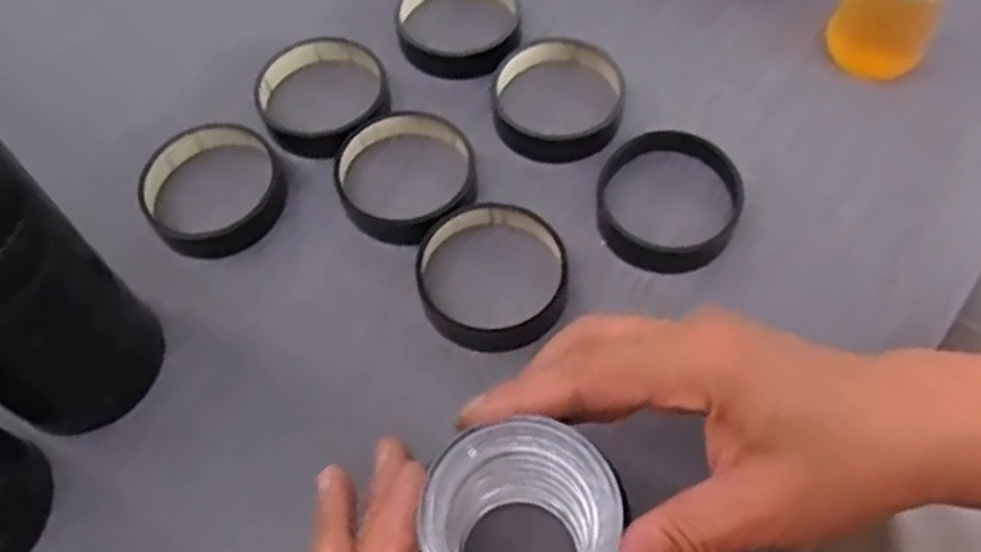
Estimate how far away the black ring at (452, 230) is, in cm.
38.1
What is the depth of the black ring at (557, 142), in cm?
43.3
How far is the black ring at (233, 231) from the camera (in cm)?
41.2
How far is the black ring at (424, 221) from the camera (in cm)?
41.4
